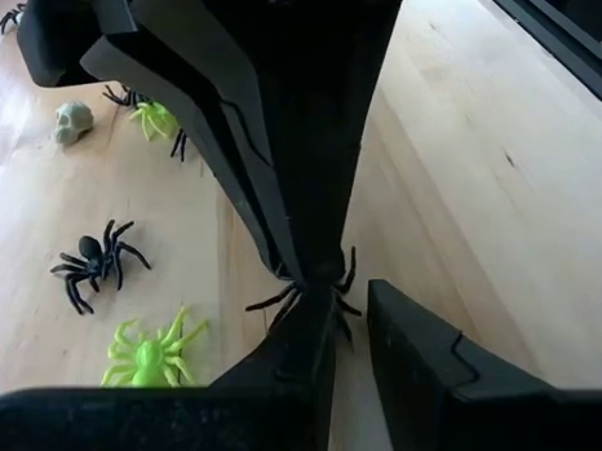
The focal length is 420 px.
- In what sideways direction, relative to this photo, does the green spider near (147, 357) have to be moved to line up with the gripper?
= right
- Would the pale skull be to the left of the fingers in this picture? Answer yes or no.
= Yes
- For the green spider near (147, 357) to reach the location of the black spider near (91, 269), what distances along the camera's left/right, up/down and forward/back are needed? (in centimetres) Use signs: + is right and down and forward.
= -2.6, -2.0, +2.2
